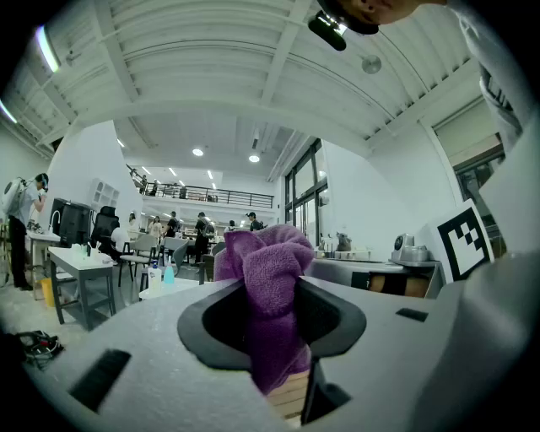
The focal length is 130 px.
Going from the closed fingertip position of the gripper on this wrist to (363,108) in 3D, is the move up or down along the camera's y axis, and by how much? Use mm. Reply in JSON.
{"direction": "up", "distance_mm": 1547}

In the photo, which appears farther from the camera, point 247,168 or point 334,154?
point 247,168

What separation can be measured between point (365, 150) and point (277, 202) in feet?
15.735

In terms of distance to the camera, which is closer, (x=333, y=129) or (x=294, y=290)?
(x=294, y=290)

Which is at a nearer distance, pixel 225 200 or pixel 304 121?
pixel 304 121

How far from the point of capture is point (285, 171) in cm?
589.9

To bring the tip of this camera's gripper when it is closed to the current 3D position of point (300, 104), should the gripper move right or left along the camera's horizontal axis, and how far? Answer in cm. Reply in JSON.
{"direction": "right", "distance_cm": 40.6}

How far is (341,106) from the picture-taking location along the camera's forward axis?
1324 mm

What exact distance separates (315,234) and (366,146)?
9.169ft

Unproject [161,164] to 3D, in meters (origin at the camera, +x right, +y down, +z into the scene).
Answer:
(-4.990, -2.204, 4.633)

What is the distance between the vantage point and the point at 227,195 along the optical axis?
246.26 inches

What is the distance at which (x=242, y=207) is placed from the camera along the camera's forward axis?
20.759ft

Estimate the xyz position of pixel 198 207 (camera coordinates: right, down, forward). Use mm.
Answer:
(-3443, -224, 5711)

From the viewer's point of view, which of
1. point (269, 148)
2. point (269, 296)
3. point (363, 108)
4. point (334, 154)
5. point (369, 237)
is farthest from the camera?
point (269, 148)

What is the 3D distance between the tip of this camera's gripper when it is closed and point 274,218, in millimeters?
6278

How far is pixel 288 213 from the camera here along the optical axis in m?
5.782

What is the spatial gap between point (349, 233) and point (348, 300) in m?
2.724

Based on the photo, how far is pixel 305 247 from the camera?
0.100 m

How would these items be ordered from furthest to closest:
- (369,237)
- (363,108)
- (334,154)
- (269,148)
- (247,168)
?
(247,168)
(269,148)
(334,154)
(369,237)
(363,108)

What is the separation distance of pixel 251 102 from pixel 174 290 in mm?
1961

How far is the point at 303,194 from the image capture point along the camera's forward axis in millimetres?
4552

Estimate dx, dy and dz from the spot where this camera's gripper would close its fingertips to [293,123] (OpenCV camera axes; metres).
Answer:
(0.302, -1.231, 1.358)

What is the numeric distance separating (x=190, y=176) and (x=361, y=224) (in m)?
6.925

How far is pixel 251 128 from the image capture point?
399.1 centimetres

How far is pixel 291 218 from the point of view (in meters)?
5.472

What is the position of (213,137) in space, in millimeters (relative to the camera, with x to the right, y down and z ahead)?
(-2111, -2789, 4125)

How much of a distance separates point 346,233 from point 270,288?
109.12 inches
